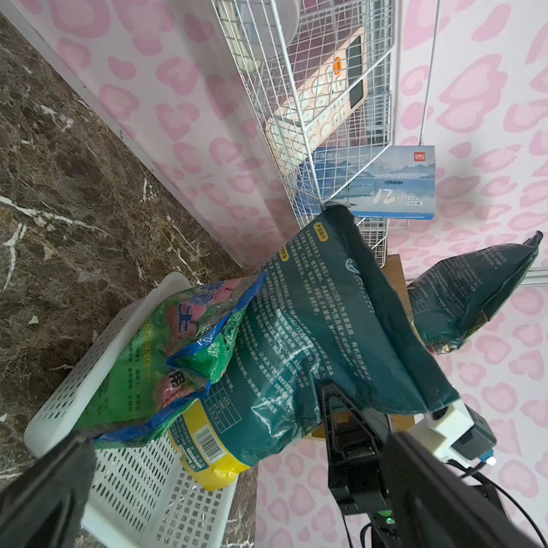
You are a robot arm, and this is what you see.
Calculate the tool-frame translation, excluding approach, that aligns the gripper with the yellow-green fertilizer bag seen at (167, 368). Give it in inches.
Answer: Left: 2.7 in, down: 4.9 in
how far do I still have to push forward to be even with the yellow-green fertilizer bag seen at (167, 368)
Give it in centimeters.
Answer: 16.6 cm
